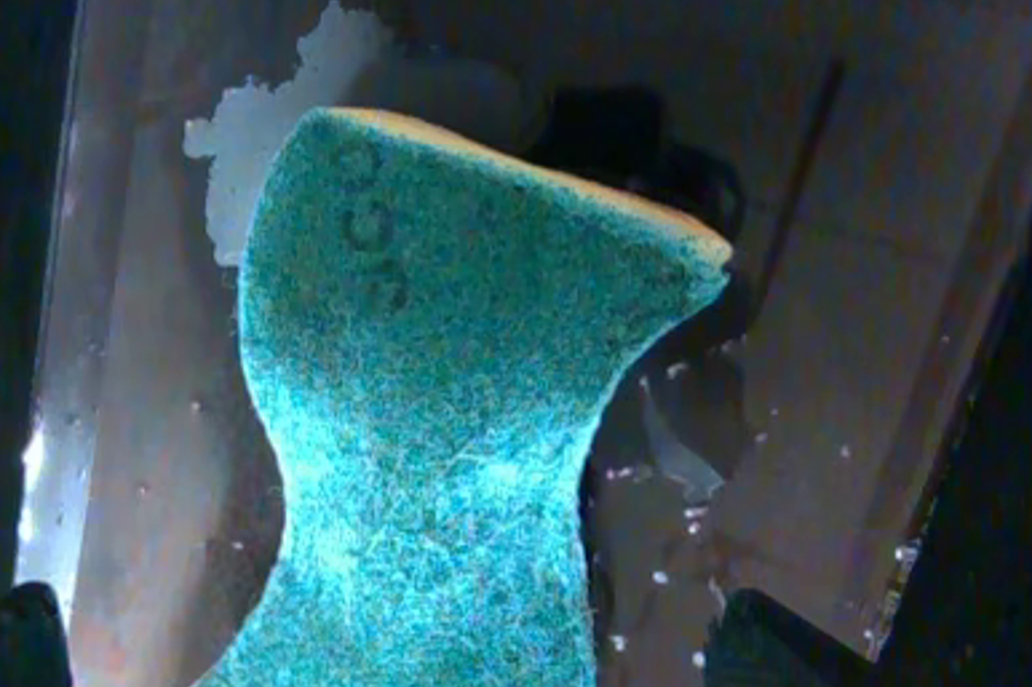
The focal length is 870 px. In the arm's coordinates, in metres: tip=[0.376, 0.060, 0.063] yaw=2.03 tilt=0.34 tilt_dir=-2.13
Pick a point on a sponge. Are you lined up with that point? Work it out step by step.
Sponge: pixel (437, 461)
Going straight down, the gripper lands at: (429, 503)
Gap right in the picture ≈ 0.001 m
Gap up in the picture ≈ 0.007 m
Picture right, in the arm's axes = (cos(yaw), sin(yaw)) = (cos(2.03), sin(2.03)) = (-0.443, 0.896)
Picture up, in the arm's axes = (-sin(yaw), cos(yaw)) = (-0.896, -0.443)
Move = gap right × picture right + gap up × picture up = 0.001 × (-0.443, 0.896) + 0.007 × (-0.896, -0.443) = (-0.007, -0.002) m
New position = tip + move = (0.376, 0.060) + (-0.007, -0.002) = (0.369, 0.058) m
Distance to move = √((-0.007)² + (-0.002)²) = 0.007 m
Lined up (within 0.02 m)? 0.007 < 0.02, so yes
